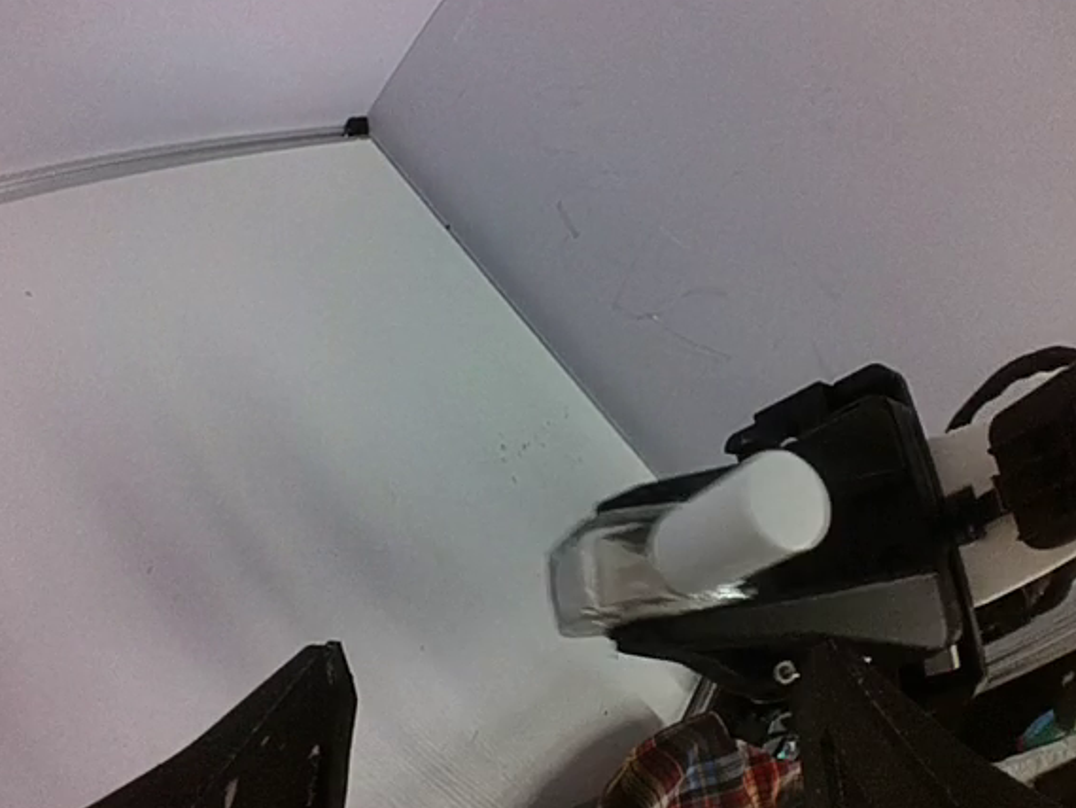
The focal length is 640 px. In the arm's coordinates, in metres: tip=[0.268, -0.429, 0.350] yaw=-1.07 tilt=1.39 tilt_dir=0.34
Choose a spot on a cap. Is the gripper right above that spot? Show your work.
Cap: pixel (742, 517)
Where the gripper would land: (207, 804)
Gap right in the picture ~ -0.002 m
Gap up in the picture ~ 0.011 m
Picture right, in the arm's axes = (cos(yaw), sin(yaw)) = (cos(-1.07), sin(-1.07)) = (0.480, -0.877)
Picture up, in the arm's axes = (-sin(yaw), cos(yaw)) = (0.877, 0.480)
Move = gap right * picture right + gap up * picture up = -0.002 * (0.480, -0.877) + 0.011 * (0.877, 0.480) = (0.009, 0.007) m
New position = tip + move = (0.268, -0.429) + (0.009, 0.007) = (0.277, -0.422) m
Length of the move = sqrt(0.009**2 + 0.007**2) = 0.011 m
Lined up (within 0.02 m)? 0.011 < 0.02, so yes
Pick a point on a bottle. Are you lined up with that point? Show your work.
Bottle: pixel (619, 574)
Where the gripper would land: (207, 804)
Gap right in the picture ~ 0.006 m
Gap up in the picture ~ 0.021 m
Picture right, in the arm's axes = (cos(yaw), sin(yaw)) = (cos(-1.07), sin(-1.07)) = (0.480, -0.877)
Picture up, in the arm's axes = (-sin(yaw), cos(yaw)) = (0.877, 0.480)
Move = gap right * picture right + gap up * picture up = 0.006 * (0.480, -0.877) + 0.021 * (0.877, 0.480) = (0.021, 0.005) m
New position = tip + move = (0.268, -0.429) + (0.021, 0.005) = (0.289, -0.424) m
Length of the move = sqrt(0.021**2 + 0.005**2) = 0.022 m
Lined up (within 0.02 m)? 0.022 >= 0.02, so no
